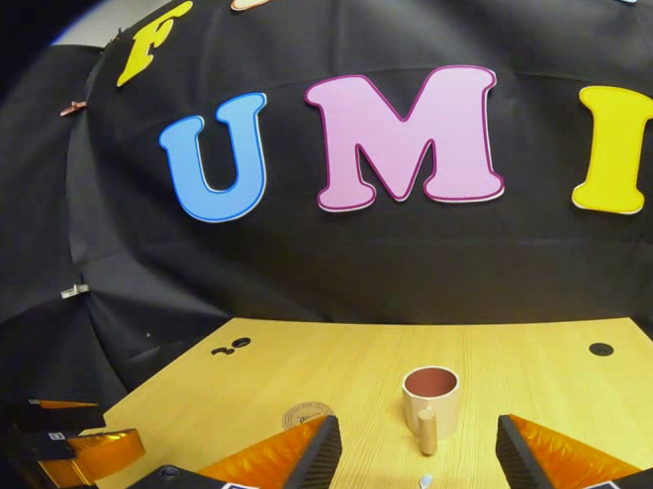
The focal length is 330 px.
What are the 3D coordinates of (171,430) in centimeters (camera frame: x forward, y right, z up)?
(46.2, -33.5, -37.4)

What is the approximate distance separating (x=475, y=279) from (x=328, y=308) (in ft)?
1.210

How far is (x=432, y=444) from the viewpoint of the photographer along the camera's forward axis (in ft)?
0.952

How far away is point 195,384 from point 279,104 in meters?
0.690

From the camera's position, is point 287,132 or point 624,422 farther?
point 287,132

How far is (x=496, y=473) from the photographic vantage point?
0.785 feet

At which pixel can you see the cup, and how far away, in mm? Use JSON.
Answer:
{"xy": [430, 399], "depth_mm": 316}

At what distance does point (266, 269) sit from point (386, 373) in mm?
406

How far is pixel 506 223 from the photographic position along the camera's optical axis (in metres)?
0.524

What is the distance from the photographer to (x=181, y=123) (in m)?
0.668

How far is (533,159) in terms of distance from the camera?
0.467m

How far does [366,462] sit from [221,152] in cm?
70.7

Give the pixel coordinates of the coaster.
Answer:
[304,414]

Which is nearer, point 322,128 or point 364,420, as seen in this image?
point 364,420

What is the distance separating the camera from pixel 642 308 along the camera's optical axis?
437 millimetres

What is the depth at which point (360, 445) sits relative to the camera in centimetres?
36.3

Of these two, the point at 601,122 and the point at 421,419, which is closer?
the point at 421,419

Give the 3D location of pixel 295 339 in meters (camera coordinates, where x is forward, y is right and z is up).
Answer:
(0.759, -0.086, -0.261)

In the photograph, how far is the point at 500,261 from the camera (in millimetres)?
552
